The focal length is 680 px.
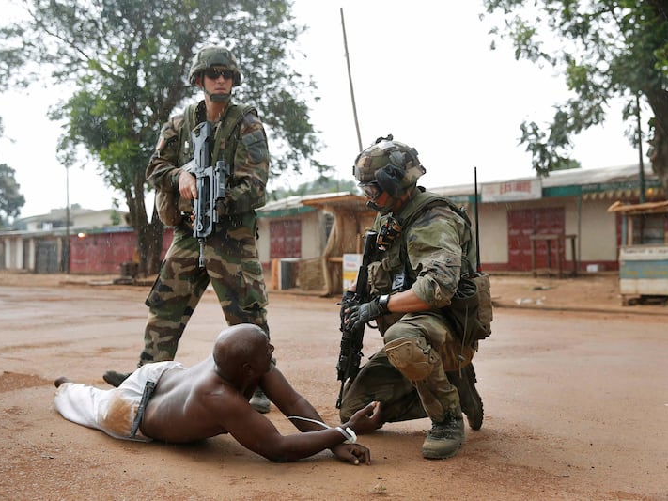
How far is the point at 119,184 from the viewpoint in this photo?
2102cm

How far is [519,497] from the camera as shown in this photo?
2.49m

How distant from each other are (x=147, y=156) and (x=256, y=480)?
18.3 metres

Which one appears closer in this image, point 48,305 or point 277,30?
point 48,305

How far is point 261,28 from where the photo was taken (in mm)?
21243

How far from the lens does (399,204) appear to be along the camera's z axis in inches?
132

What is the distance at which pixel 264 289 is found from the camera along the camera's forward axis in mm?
3873

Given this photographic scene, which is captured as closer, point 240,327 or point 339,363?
point 240,327

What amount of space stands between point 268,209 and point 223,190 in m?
21.3

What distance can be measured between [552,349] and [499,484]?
14.5ft

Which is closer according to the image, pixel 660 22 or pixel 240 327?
pixel 240 327

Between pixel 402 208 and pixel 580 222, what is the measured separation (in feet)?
55.9

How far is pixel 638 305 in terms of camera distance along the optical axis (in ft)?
41.6

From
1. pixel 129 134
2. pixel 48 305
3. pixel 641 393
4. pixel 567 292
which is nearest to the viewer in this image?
pixel 641 393

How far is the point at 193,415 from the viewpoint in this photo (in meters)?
2.84

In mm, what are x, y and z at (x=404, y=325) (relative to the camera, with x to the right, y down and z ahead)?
(314, 335, 3036)

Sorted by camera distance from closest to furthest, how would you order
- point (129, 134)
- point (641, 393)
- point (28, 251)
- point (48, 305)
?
point (641, 393)
point (48, 305)
point (129, 134)
point (28, 251)

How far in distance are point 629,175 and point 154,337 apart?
17.2 metres

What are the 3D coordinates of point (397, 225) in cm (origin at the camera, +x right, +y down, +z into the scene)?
(31, -12, 326)

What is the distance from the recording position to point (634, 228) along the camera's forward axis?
1350 cm

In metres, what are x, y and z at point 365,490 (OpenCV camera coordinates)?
(0.11, 0.88, 2.51)

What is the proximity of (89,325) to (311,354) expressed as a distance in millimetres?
3558

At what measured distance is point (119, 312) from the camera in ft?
34.5
